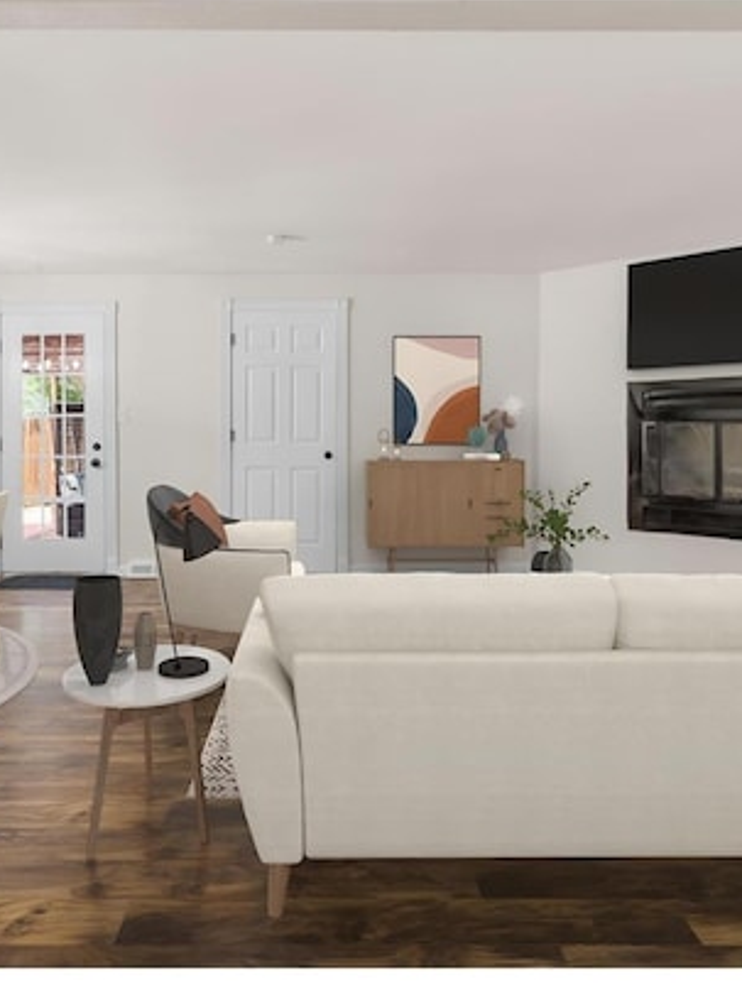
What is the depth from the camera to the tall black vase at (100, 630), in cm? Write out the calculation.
Opposite edges: (96, 574), (96, 686)
Real size across the line of sight: about 31.7 cm
Size in the image = 686 - 574 = 112 px
Focal length: about 800 px
Depth = focal length * real size / size in the image = 800 * 31.7 / 112 = 226.4 cm
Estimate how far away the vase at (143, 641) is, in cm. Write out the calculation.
Opposite edges: (144, 611), (144, 671)
Real size across the line of sight: about 18.2 cm
Size in the image = 671 - 611 = 60 px
Depth = focal length * real size / size in the image = 800 * 18.2 / 60 = 242.7 cm
